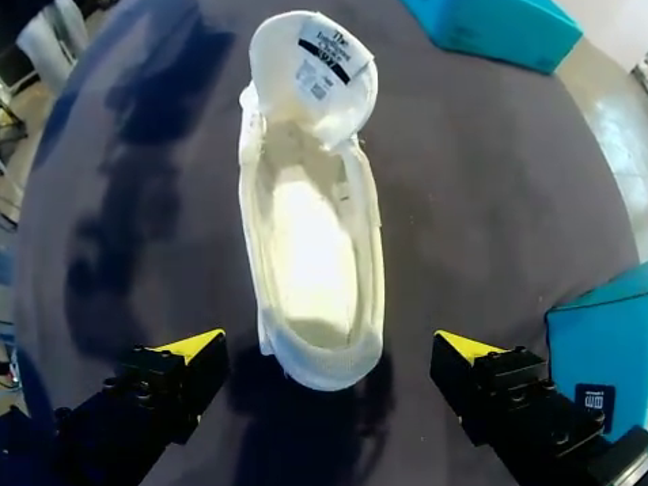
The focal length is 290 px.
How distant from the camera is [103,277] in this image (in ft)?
0.726

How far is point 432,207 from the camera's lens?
0.862 feet

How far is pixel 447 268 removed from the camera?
9.73 inches

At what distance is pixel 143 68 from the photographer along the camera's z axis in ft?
0.974

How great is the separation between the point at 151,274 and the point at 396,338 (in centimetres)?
22.4

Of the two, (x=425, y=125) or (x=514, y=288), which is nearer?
(x=514, y=288)

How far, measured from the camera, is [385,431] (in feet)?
0.672

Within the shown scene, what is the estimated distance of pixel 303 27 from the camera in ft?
0.359

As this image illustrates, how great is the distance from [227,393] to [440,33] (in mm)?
524

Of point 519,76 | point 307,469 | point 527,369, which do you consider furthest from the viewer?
point 519,76

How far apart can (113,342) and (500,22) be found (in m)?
0.638

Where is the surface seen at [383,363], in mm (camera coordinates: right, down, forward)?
(49, 101, 222)

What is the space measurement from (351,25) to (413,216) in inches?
12.53

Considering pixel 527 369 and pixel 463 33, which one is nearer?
pixel 527 369

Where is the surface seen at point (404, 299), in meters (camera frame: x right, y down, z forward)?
(0.069, 0.049, 0.237)

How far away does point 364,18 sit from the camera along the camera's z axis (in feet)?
1.145

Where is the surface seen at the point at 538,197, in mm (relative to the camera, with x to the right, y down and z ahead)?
(265, -54, 278)

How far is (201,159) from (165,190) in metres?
0.049

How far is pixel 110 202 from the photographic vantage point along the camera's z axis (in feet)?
0.792

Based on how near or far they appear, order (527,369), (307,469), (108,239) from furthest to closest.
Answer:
(108,239) → (307,469) → (527,369)

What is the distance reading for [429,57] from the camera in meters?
0.330

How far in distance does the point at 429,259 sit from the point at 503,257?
0.290ft

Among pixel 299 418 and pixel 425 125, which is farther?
pixel 425 125
